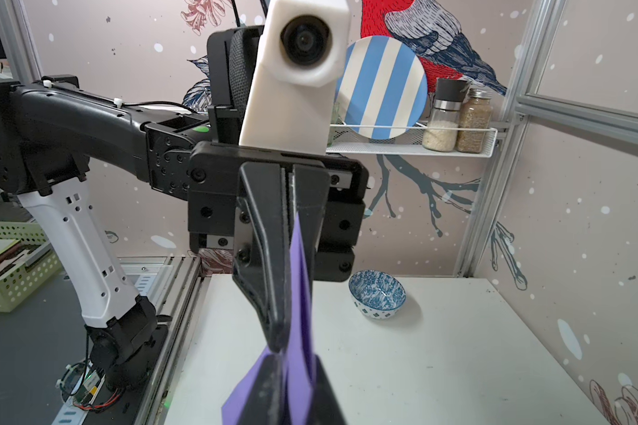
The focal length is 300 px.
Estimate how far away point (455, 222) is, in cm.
79.7
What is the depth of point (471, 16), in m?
0.609
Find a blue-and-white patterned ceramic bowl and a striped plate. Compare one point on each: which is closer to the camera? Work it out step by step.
Blue-and-white patterned ceramic bowl: at (377, 292), depth ≈ 69.2 cm
Striped plate: at (381, 96), depth ≈ 62.3 cm
Comparison: 62.3 < 69.2
Closer to the camera: striped plate
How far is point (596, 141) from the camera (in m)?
0.526
